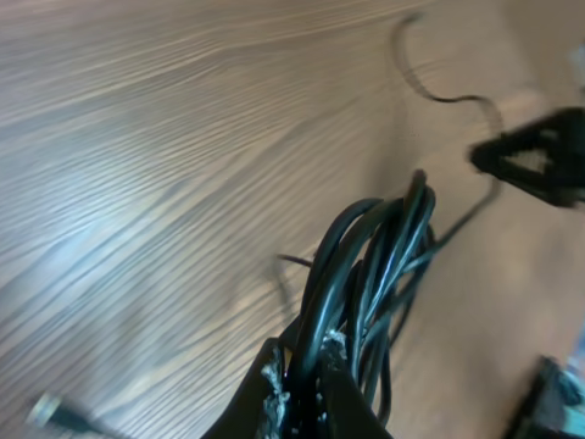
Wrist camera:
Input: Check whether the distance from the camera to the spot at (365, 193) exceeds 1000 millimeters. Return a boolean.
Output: False
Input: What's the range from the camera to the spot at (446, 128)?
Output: It's roughly 59.0 centimeters from the lens.
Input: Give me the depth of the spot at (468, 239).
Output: Looks like 56.4 centimeters.
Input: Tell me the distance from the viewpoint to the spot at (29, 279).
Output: Its depth is about 28.7 centimeters.
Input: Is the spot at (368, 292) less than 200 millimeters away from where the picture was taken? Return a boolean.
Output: True
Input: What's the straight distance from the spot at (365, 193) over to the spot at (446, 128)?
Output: The distance is about 21.5 centimeters.
